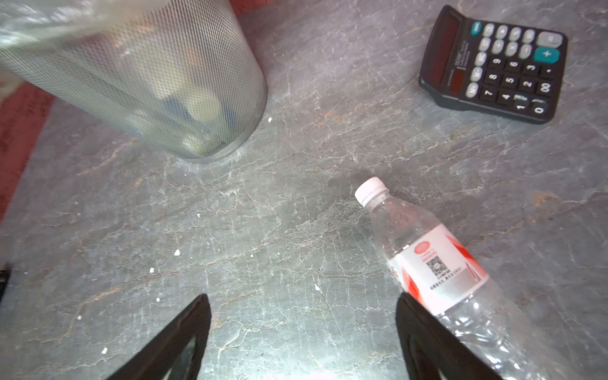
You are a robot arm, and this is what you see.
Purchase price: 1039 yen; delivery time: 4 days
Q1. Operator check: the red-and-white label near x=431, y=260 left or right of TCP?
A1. Right

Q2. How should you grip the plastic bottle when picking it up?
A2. Grip it gently around the body so the thin plastic doesn't crush.

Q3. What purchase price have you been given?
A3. 1039 yen

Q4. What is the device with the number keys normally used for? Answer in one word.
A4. Calculating

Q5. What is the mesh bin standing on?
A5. The grey floor

